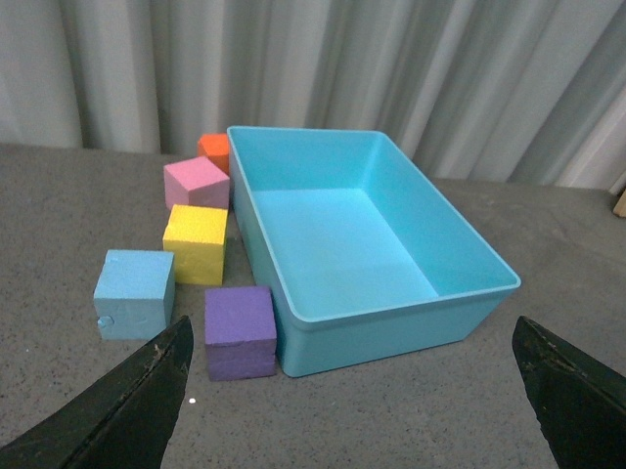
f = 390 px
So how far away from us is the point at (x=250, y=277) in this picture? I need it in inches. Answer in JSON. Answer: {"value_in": 17.5}
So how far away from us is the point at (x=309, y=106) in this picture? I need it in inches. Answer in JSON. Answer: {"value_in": 24.7}
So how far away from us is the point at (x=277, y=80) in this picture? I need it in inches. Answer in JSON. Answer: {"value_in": 24.6}
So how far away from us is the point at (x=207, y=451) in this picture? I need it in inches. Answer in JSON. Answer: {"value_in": 11.7}
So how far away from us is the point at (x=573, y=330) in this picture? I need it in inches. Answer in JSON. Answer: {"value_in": 19.3}
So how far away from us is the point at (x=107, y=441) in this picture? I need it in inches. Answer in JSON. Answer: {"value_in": 2.6}
